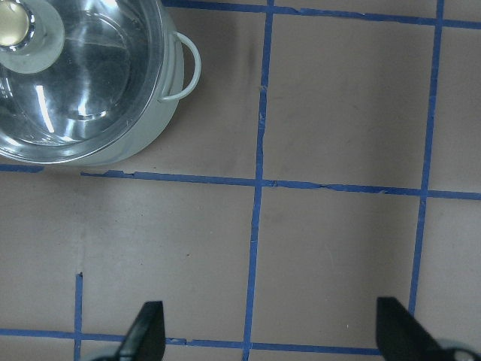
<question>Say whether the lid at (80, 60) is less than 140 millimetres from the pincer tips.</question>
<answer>no</answer>
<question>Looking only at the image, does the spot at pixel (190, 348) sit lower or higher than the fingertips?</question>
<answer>lower</answer>
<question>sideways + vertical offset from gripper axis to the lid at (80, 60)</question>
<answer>left by 188 millimetres / up by 163 millimetres</answer>
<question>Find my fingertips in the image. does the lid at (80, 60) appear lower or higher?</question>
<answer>higher</answer>
